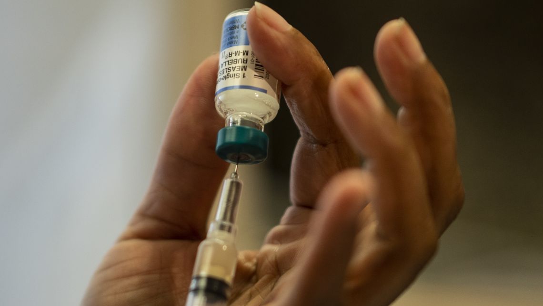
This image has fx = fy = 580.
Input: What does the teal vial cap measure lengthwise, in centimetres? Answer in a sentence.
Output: I make the teal vial cap about 1.3 cm.
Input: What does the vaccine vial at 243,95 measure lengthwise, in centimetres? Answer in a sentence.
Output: I make the vaccine vial at 243,95 about 4.0 cm.
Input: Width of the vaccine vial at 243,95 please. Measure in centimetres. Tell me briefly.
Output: Probably around 1.7 cm.
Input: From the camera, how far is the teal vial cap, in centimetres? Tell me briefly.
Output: 14.5 cm.
